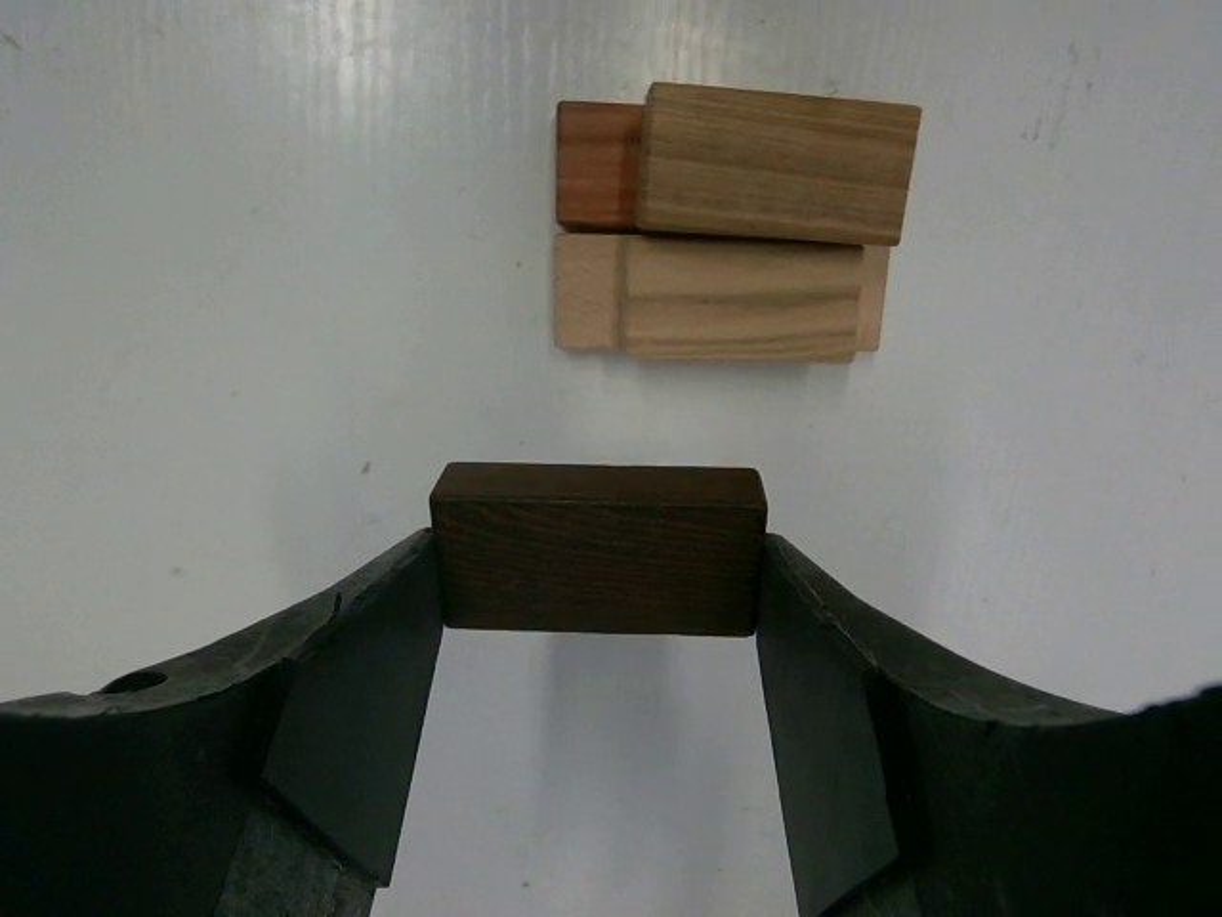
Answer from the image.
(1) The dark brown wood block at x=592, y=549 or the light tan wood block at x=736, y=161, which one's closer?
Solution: the dark brown wood block
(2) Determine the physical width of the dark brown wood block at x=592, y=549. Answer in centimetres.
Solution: 3.1 centimetres
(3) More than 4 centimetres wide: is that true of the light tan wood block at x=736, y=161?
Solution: no
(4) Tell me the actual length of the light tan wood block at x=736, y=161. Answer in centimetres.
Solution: 5.9 centimetres
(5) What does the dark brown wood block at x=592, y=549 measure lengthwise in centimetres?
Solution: 5.8 centimetres
